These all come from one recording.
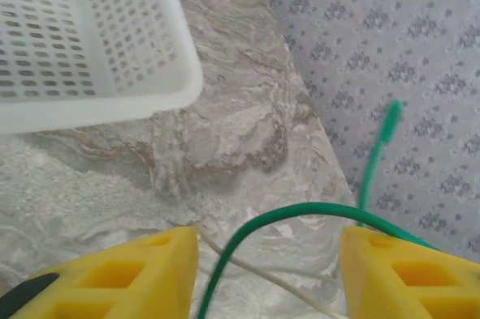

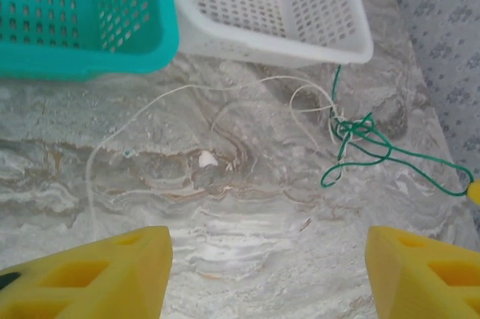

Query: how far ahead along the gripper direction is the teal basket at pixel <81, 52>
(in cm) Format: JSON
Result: {"value_cm": 11.6}
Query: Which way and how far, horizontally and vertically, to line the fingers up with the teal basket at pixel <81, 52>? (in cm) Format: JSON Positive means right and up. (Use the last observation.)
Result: {"right_cm": -11.0, "up_cm": 3.0}
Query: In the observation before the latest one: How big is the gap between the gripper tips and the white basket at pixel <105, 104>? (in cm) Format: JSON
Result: {"value_cm": 15.8}
